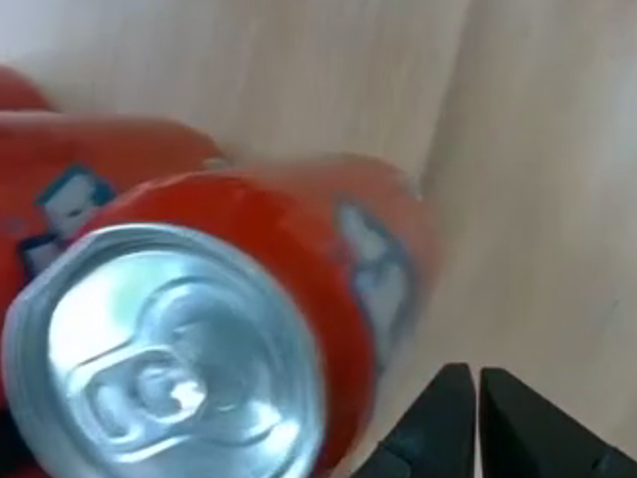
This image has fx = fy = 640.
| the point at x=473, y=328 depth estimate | 0.257 m |
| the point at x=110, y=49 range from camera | 0.234 m |
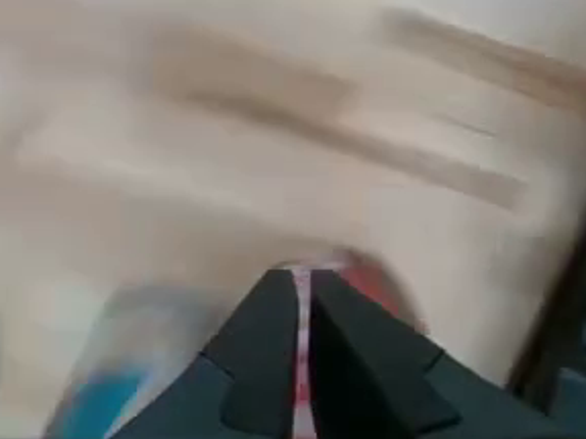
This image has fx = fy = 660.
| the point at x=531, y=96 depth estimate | 0.236 m |
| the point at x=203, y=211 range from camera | 0.243 m |
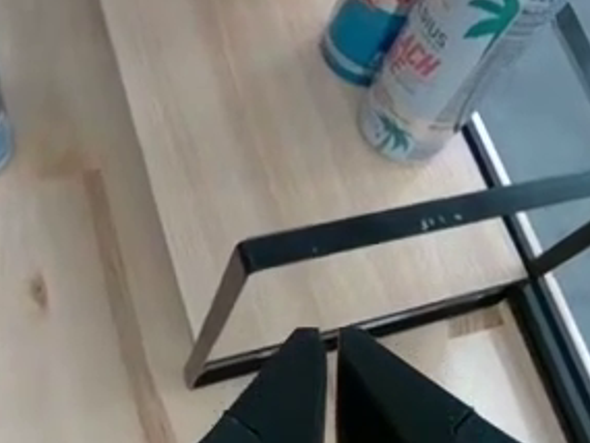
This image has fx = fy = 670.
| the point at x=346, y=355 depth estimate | 0.094 m |
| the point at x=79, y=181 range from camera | 0.396 m |
